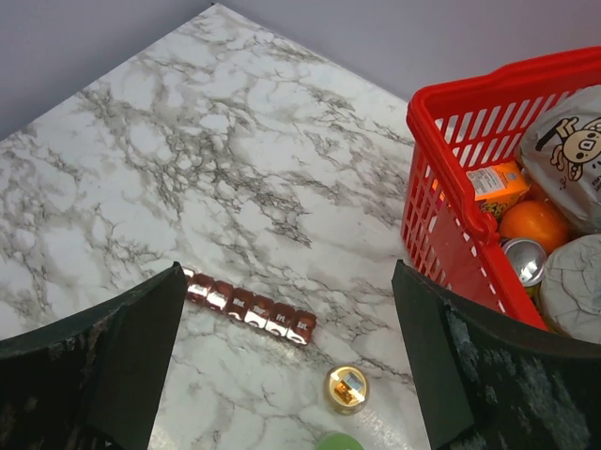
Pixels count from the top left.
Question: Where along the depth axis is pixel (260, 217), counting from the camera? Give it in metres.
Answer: Roughly 0.556 metres.

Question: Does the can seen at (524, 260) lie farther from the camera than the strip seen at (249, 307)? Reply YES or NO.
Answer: NO

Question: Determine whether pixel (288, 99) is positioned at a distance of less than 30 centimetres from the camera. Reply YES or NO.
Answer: NO

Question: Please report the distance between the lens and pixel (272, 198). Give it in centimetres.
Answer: Roughly 57.1 centimetres from the viewpoint.

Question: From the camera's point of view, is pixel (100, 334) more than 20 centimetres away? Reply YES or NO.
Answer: NO

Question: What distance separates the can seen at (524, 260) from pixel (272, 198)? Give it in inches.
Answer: About 13.7 inches.

